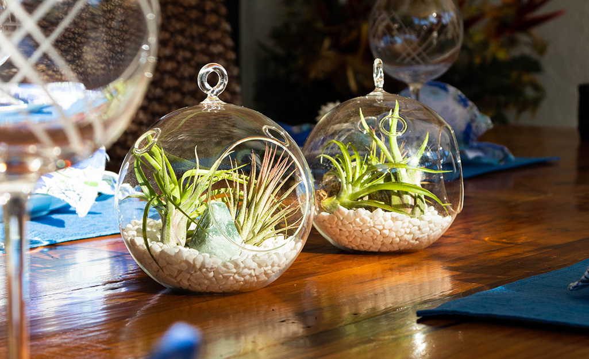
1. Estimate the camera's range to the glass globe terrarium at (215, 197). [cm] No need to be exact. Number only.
63
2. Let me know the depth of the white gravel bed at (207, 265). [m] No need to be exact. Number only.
0.63
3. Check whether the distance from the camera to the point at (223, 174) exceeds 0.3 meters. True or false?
true
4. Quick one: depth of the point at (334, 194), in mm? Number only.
741
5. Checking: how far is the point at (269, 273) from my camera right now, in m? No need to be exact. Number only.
0.64
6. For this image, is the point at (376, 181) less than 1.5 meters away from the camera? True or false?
true
